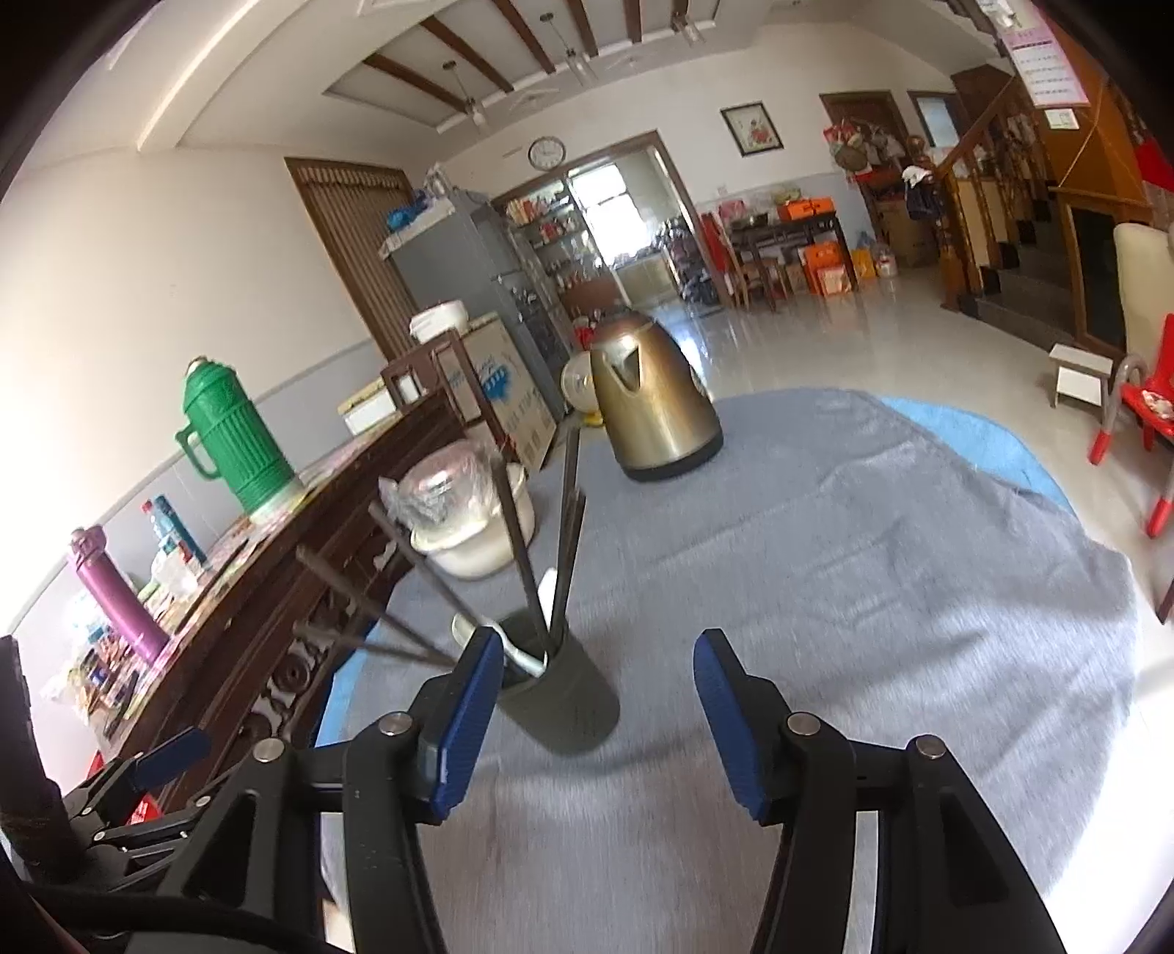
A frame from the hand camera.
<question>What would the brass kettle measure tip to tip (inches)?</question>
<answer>Around 8.5 in.</answer>
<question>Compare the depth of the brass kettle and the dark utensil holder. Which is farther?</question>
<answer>The brass kettle.</answer>
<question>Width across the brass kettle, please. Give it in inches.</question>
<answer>Around 5.3 in.</answer>
